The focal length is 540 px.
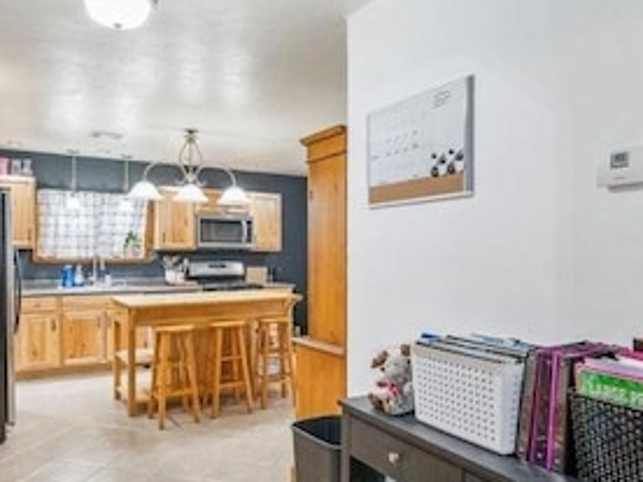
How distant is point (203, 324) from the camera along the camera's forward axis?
13.5 ft

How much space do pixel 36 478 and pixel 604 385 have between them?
3.01 m

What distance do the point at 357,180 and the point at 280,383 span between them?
301cm

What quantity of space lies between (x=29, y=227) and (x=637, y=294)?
5871 mm

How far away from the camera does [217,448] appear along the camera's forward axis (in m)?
3.52

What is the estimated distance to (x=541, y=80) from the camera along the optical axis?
172 cm

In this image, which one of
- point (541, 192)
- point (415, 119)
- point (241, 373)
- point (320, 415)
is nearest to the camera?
point (541, 192)

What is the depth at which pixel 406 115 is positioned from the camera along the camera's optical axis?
219 centimetres

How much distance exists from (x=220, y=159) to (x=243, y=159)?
0.93 feet

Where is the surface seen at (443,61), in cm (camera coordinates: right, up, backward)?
(44, 66, -208)

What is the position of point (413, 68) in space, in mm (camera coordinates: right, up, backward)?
(350, 678, -2220)

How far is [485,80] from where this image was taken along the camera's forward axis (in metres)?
1.90

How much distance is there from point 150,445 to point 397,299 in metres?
2.27

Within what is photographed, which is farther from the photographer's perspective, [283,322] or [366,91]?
[283,322]

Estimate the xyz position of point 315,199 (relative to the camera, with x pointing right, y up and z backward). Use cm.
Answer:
(-5, 23, -305)

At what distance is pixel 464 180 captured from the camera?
75.7 inches

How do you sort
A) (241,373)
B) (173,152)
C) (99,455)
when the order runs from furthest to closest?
(173,152) > (241,373) > (99,455)

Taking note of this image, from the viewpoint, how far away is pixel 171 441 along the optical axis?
143 inches

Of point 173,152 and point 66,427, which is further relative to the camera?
point 173,152

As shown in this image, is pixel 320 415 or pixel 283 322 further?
pixel 283 322

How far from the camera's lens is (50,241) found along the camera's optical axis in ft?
19.6

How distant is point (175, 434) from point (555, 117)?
3.24 m

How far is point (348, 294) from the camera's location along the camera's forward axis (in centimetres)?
253
